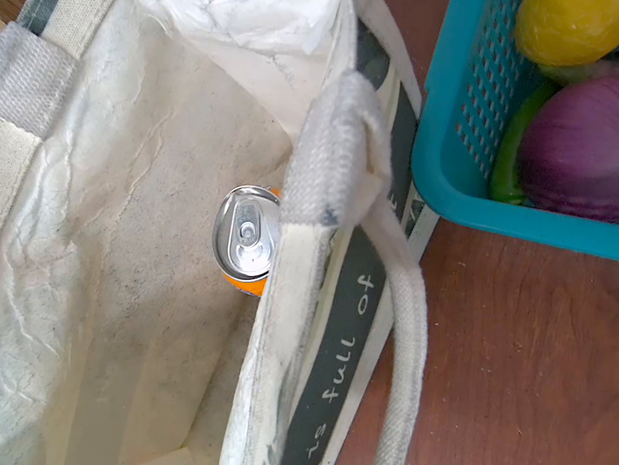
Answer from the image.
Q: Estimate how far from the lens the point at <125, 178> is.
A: 9.4 in
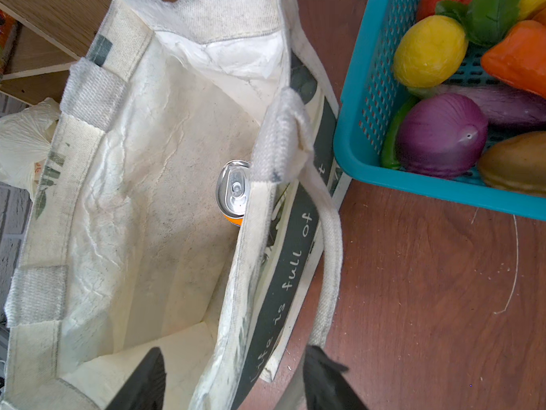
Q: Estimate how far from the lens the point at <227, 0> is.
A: 5.6 in
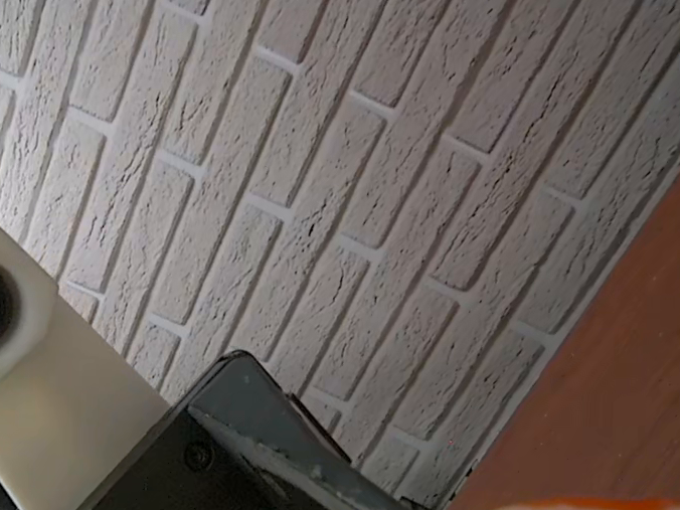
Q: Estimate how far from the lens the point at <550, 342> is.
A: 27.9 in
